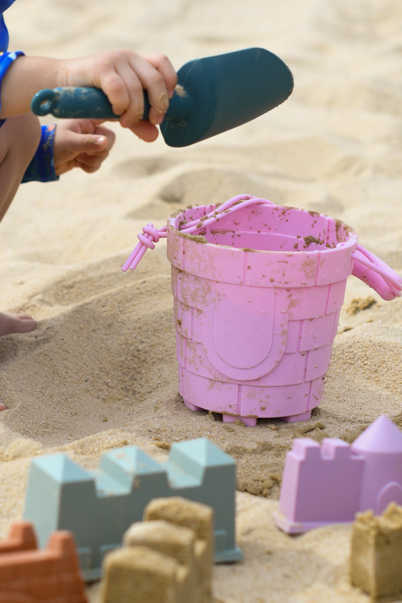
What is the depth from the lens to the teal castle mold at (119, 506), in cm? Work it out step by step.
Edges: (24, 518), (234, 495)
Actual size across the line of sight ≈ 14.5 cm
Size in the image = √((234 - 24)² + (518 - 495)²) = 211 px
Focal length ≈ 2130 px
Depth = focal length · actual size / size in the image = 2130 · 14.5 / 211 = 146.4 cm
